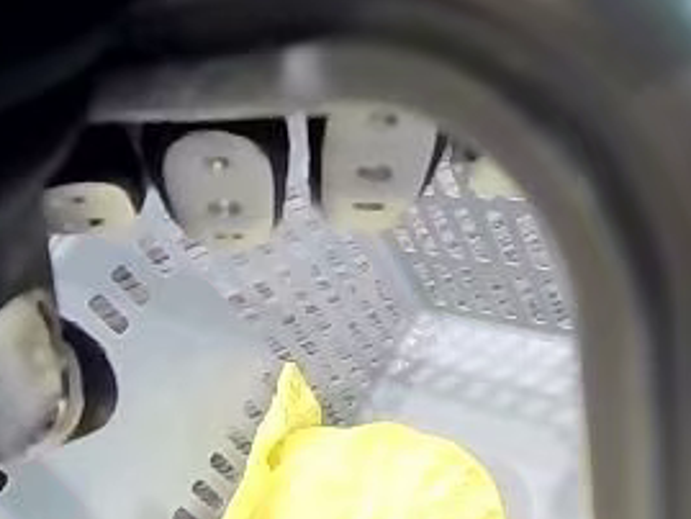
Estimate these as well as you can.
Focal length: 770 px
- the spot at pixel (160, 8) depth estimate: 0.06 metres.
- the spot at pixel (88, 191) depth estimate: 0.09 metres.
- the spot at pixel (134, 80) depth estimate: 0.07 metres.
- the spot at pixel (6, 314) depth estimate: 0.08 metres.
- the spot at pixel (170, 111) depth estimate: 0.07 metres.
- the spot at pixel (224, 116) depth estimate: 0.07 metres.
